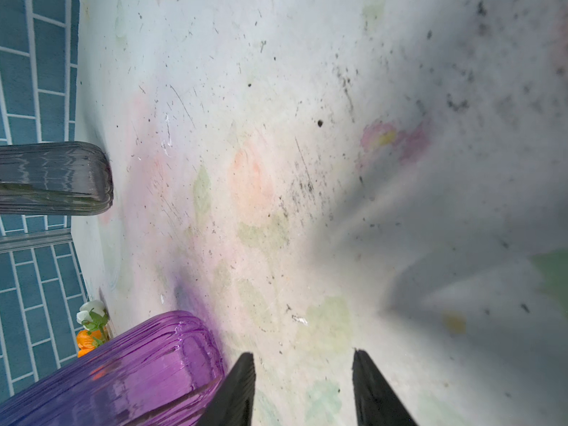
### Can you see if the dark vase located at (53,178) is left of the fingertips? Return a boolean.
true

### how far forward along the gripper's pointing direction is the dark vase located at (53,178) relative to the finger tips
The dark vase located at (53,178): 262 mm.

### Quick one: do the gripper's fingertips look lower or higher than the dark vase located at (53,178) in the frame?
The gripper's fingertips are lower in the frame.

